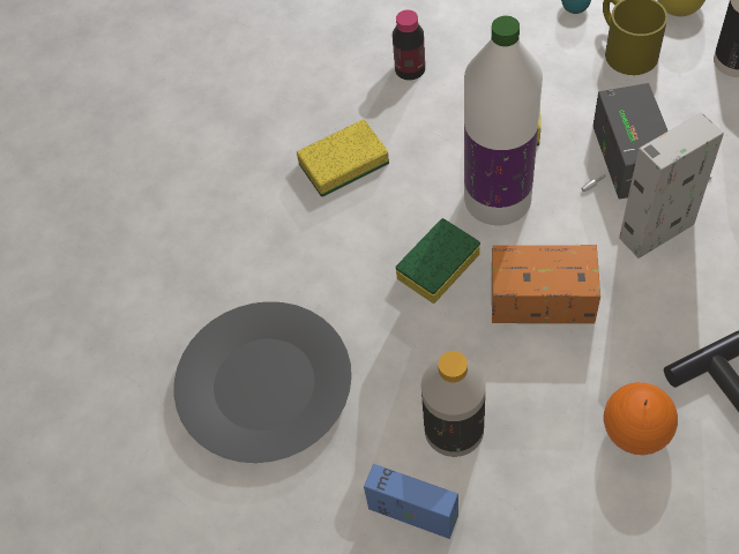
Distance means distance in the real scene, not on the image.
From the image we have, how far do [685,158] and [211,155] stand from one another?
639mm

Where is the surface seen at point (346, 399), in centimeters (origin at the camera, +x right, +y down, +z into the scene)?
(-2.6, 14.3, 123.3)

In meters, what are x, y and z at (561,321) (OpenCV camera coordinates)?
(0.233, 0.054, 1.278)

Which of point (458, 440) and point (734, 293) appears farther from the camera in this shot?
point (734, 293)

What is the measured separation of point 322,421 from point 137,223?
1.305ft

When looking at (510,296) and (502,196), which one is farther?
(502,196)

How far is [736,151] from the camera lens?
55.09 inches

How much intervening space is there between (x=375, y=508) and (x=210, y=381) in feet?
0.853

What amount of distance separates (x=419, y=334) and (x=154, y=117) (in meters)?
0.523

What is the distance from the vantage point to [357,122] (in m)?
1.439

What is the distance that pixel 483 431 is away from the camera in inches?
47.19

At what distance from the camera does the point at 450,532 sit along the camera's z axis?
1144 millimetres

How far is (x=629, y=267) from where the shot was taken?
1.318 meters

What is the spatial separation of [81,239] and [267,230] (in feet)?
0.818

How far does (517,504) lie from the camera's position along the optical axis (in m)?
1.168

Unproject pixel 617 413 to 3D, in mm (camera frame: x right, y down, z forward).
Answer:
(269, 149, 1148)

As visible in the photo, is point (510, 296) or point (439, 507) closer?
point (439, 507)

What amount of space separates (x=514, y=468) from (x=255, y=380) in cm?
32.3

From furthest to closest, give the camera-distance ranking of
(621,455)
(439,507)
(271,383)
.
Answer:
(271,383) → (621,455) → (439,507)

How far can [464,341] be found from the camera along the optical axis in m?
1.281

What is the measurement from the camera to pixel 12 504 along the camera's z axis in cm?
121.3

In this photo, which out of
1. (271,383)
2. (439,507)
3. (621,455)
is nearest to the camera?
(439,507)

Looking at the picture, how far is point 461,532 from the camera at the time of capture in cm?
115.6
